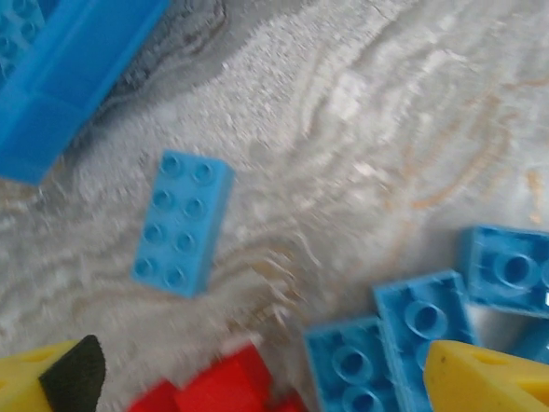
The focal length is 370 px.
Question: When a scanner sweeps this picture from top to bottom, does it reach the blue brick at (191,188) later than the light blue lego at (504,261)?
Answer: No.

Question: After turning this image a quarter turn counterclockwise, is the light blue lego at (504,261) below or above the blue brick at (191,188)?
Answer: Above.

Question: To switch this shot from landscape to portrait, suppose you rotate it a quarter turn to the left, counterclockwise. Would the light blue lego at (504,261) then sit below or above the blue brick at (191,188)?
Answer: Above.

